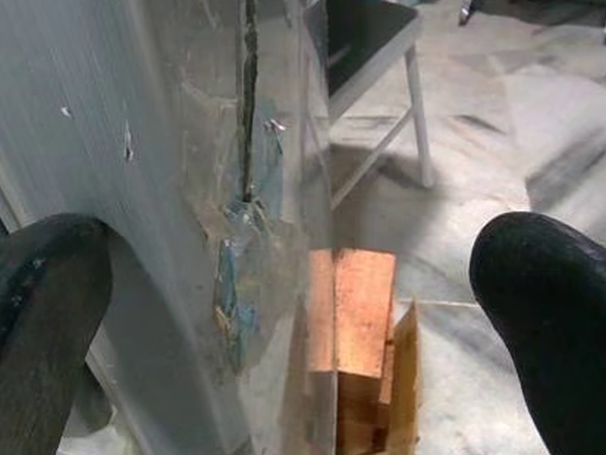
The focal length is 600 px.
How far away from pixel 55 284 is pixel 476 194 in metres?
1.192

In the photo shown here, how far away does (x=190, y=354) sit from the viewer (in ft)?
0.370

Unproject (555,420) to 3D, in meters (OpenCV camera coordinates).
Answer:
(0.033, 0.026, 0.082)

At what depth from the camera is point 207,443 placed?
0.138 m

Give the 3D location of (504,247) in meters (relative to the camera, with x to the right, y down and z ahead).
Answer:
(0.031, 0.003, 0.096)

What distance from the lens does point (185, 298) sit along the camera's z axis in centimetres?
10.4

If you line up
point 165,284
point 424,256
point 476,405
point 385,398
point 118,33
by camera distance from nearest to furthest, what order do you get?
point 118,33 < point 165,284 < point 385,398 < point 476,405 < point 424,256

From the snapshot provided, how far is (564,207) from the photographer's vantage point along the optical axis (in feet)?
3.853

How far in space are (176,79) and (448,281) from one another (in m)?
1.011

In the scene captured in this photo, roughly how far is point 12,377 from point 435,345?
95.2 cm

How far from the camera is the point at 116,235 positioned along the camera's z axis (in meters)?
0.096

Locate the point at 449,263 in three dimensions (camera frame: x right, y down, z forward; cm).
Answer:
(25.8, 6.3, 108.1)

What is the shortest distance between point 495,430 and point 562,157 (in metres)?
0.654

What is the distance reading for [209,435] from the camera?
0.443ft

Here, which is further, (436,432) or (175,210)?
(436,432)

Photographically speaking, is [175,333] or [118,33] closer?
[118,33]

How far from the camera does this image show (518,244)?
0.093 metres

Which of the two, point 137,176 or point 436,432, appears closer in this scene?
point 137,176

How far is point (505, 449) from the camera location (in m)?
0.856

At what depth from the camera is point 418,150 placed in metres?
1.174

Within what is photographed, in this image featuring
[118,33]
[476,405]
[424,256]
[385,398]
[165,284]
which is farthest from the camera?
[424,256]

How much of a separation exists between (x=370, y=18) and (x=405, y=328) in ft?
1.619
